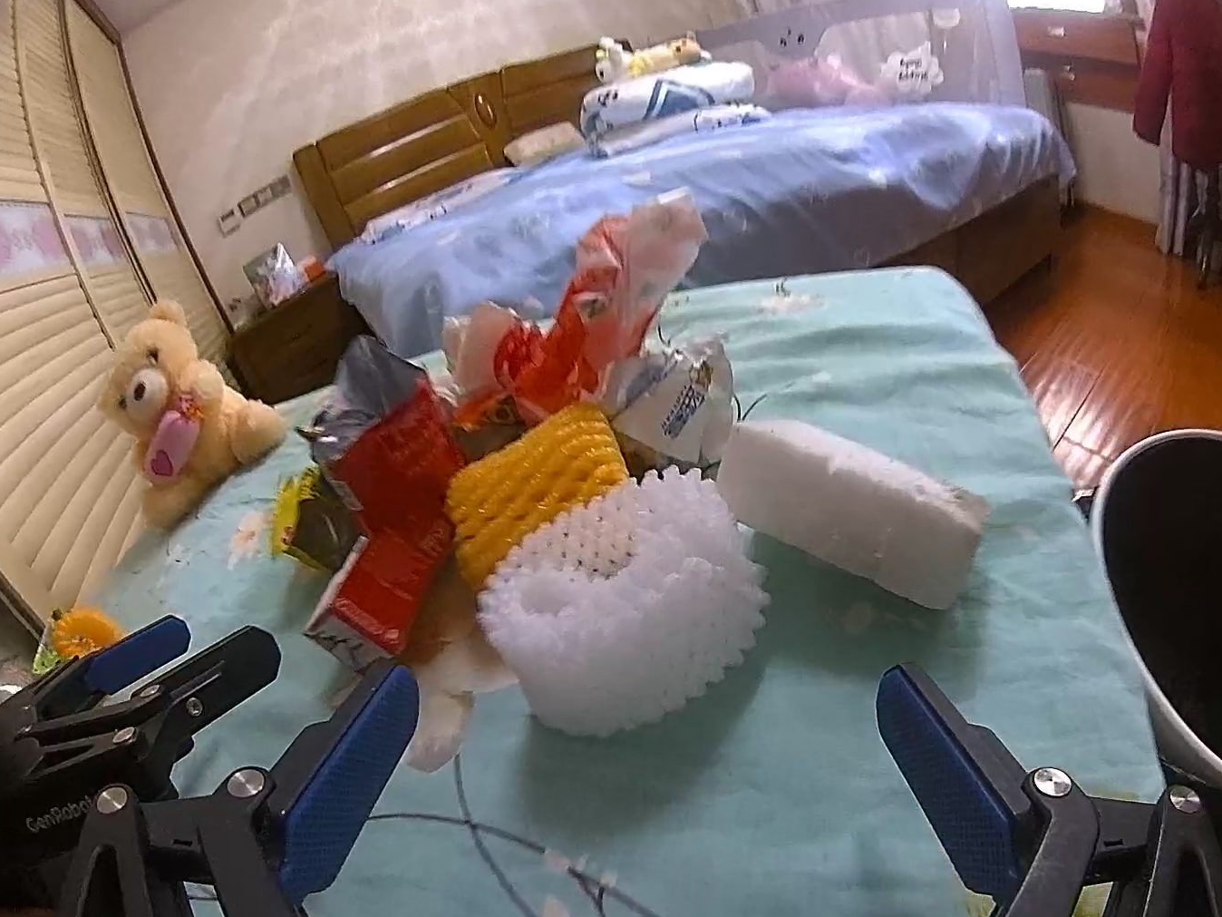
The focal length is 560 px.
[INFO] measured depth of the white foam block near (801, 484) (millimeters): 151
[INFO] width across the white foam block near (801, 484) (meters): 0.034
